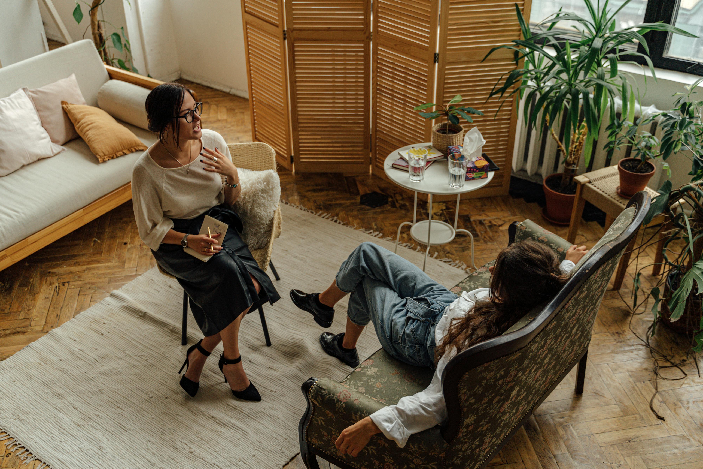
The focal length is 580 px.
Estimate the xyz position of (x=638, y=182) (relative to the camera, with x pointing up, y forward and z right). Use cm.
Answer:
(26, 292, 143)

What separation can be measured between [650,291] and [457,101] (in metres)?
1.34

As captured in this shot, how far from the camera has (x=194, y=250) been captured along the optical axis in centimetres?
237

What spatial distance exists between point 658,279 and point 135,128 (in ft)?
10.6

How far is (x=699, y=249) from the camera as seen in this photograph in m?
2.64

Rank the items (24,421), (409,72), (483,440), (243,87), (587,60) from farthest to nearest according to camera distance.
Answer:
(243,87) > (409,72) > (587,60) > (24,421) > (483,440)

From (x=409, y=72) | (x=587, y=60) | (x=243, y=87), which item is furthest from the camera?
(x=243, y=87)

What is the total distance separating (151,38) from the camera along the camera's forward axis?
17.2ft

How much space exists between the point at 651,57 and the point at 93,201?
3.38 m

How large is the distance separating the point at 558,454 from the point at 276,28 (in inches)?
112

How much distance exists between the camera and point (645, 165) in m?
3.01

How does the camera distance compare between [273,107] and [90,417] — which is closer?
[90,417]

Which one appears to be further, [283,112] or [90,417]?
[283,112]

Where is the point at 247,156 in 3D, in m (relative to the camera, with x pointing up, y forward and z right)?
(0.39, 2.93, -0.52)

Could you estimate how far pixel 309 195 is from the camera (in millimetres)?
3901

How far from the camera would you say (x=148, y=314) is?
291 centimetres

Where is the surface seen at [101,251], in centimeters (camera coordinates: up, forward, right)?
(-10, 341, -146)

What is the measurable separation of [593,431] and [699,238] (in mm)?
963

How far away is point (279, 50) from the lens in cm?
372

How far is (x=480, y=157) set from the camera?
292 centimetres

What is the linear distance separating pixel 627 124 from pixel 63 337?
9.76 feet

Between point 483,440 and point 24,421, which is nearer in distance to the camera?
point 483,440

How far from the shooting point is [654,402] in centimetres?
245
